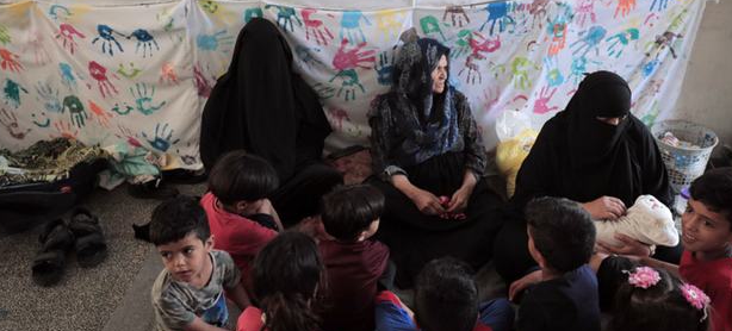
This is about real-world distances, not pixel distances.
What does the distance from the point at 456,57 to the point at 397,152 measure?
23.8 inches

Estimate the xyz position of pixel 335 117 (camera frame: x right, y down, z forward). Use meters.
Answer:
(-0.15, -0.24, 3.25)

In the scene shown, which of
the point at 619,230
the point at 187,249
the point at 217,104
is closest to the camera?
the point at 187,249

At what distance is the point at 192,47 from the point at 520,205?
173 cm

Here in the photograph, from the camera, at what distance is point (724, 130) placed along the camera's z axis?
348 cm

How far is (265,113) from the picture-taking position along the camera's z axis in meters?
2.98

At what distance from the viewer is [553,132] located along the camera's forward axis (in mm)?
2540

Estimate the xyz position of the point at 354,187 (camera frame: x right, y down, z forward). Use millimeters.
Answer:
(-34, 73, 2100)

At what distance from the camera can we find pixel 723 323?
1614 mm

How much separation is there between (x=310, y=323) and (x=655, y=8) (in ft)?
8.31

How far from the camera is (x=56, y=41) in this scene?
319 centimetres

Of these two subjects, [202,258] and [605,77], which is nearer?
[202,258]

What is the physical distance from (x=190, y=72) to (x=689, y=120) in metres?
2.66

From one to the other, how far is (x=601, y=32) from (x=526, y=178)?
3.37 ft

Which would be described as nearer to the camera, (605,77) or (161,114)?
(605,77)

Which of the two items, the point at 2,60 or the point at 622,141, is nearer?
the point at 622,141

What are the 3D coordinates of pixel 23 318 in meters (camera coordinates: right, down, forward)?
(-1.25, 0.56, 2.40)

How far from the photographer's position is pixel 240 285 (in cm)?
218

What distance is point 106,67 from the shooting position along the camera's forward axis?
10.6 feet

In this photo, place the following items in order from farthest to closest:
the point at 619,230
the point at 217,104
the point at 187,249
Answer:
1. the point at 217,104
2. the point at 619,230
3. the point at 187,249

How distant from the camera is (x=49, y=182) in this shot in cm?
296

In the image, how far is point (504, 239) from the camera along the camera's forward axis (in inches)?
98.1

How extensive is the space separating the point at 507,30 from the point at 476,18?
0.16m
